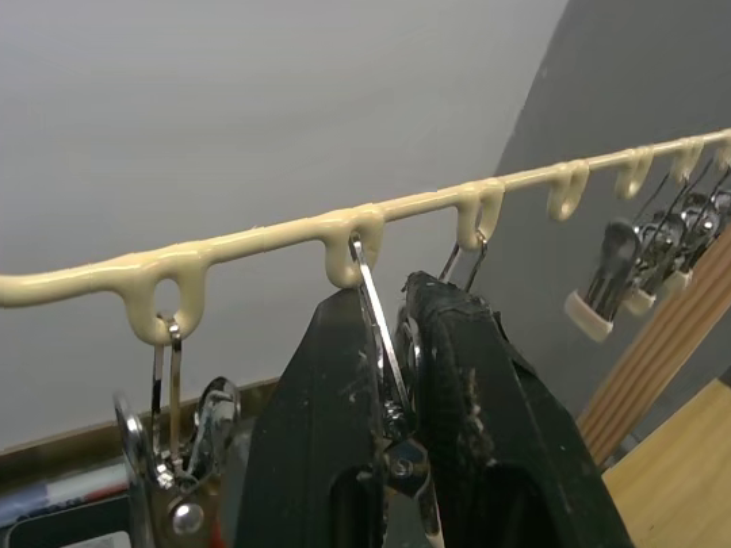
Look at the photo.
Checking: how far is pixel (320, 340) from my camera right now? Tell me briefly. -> In this image, the depth of pixel (320, 340) is roughly 3.1 inches.
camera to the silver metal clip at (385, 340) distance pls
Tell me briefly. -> From the viewpoint of this photo, the silver metal clip at (385, 340) is 3.3 inches away.
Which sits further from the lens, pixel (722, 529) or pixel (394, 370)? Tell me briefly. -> Comparing pixel (394, 370) with pixel (722, 529), the object at greater depth is pixel (722, 529).
